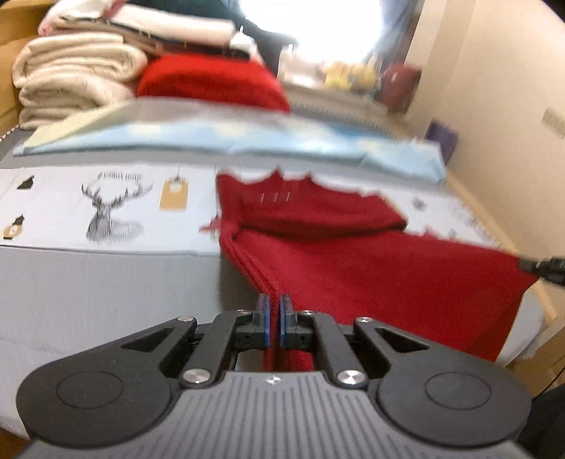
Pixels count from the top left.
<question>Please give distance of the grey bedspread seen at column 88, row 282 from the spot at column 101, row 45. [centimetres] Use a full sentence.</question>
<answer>The segment joining the grey bedspread seen at column 88, row 282 and the spot at column 101, row 45 has a length of 85.9 centimeters.</answer>
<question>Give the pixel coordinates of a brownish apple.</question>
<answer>This image doesn't seem to have a brownish apple in it.</answer>
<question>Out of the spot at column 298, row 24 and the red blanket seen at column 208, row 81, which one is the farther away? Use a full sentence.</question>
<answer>Out of the spot at column 298, row 24 and the red blanket seen at column 208, row 81, the one further from the camera is the spot at column 298, row 24.</answer>
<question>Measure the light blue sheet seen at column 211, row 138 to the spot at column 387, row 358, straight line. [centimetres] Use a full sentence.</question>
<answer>A straight line from the light blue sheet seen at column 211, row 138 to the spot at column 387, row 358 would be 84.0 centimeters long.</answer>
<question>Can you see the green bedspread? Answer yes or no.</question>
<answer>No</answer>
